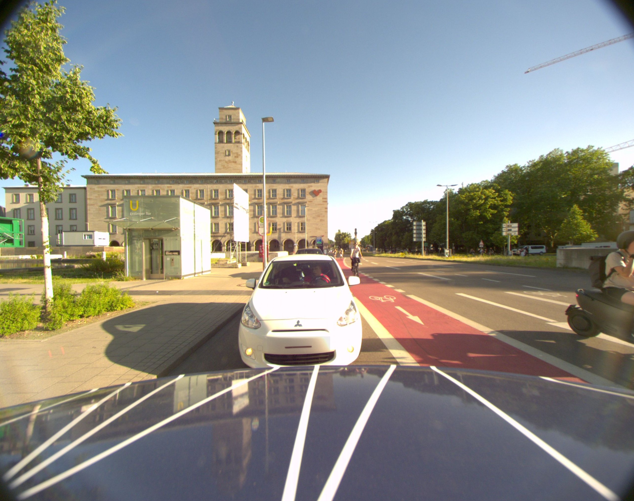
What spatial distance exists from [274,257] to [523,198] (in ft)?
215

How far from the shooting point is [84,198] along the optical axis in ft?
192

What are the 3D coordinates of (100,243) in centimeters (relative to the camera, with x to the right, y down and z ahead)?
(-4332, -151, 4534)

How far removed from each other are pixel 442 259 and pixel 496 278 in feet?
42.5

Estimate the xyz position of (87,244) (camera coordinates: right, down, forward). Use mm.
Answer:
(-45047, -1281, 44372)

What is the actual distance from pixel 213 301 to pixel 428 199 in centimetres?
8116

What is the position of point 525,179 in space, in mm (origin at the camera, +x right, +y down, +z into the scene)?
(53962, -18308, 58322)

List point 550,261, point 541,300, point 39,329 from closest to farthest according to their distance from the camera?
point 39,329 → point 541,300 → point 550,261

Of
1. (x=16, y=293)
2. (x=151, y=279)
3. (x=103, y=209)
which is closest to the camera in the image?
(x=16, y=293)

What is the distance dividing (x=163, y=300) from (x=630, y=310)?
9.94 m

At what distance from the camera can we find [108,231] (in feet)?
155

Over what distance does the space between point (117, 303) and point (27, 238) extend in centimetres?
6998

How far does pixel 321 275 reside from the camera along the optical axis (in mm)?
4768

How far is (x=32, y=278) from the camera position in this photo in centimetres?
1205

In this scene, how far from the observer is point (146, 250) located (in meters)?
11.6

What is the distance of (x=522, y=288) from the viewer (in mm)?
8417

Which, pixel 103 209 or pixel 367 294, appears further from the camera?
pixel 103 209

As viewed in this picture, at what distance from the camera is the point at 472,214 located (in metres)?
49.8

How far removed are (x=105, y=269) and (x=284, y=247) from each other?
140ft

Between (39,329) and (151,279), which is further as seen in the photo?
(151,279)

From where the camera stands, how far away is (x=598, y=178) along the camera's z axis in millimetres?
53229

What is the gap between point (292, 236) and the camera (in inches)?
2208

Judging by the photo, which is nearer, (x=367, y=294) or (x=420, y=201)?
(x=367, y=294)
